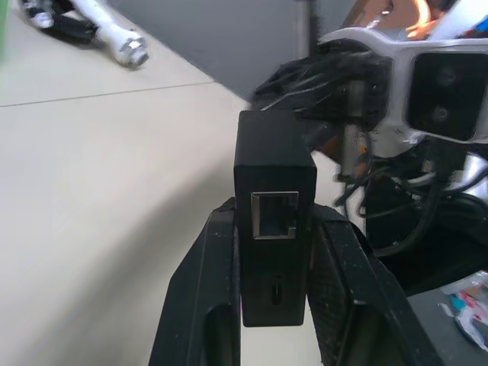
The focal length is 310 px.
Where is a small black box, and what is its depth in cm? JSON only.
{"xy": [275, 171], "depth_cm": 7.4}
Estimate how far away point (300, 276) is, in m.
0.083
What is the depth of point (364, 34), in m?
0.159
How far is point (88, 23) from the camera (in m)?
0.392
